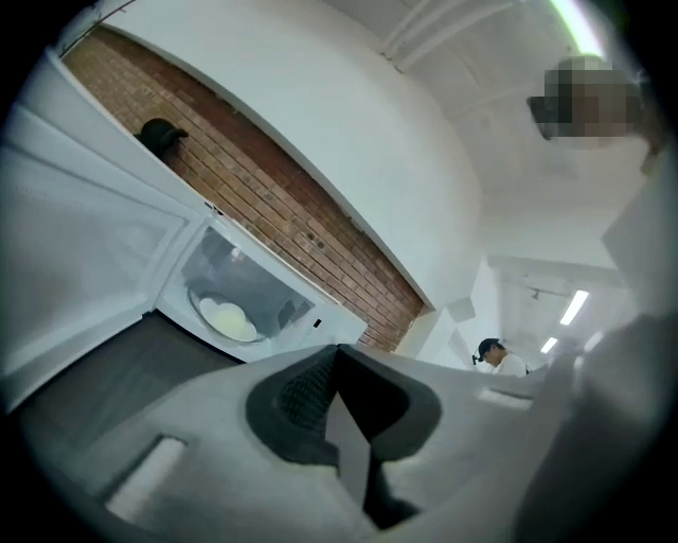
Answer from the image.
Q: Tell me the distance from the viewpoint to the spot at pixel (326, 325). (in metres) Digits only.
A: 0.366
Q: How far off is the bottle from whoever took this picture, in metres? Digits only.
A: bottle not found
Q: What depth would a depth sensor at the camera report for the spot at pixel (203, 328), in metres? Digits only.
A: 0.260
